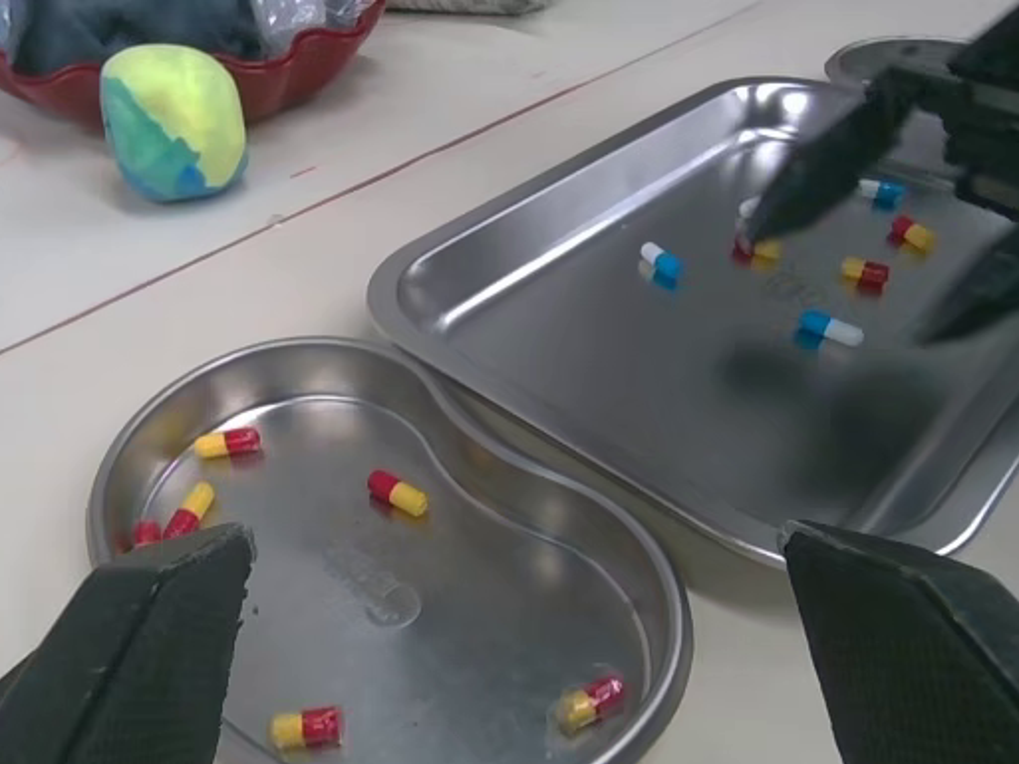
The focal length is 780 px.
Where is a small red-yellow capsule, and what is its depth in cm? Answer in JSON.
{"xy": [314, 725], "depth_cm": 18.2}
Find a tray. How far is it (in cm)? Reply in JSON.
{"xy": [445, 624], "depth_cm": 20.8}
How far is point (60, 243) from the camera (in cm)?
35.4
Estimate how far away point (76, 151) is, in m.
0.423
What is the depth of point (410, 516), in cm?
23.4
